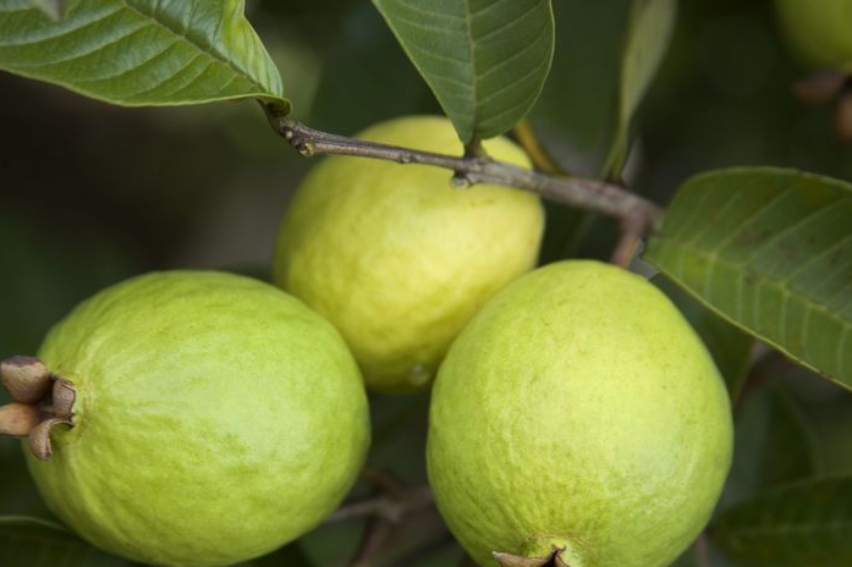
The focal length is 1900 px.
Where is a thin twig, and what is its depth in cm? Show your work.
Location: (474, 170)
Edges: (269, 122), (661, 210)
Size in the image = sqrt((661 - 269)^2 + (210 - 122)^2) = 402 px
True size ≈ 8.9 cm
Distance from the camera = focal length * true size / size in the image = 1900 * 8.9 / 402 = 42.1 cm
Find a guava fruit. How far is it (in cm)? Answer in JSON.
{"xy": [190, 418], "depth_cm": 38.9}
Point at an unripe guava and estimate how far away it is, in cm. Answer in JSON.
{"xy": [578, 434], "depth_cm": 37.7}
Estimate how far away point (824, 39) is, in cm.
49.9
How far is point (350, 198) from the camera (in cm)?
43.0
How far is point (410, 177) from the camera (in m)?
0.425
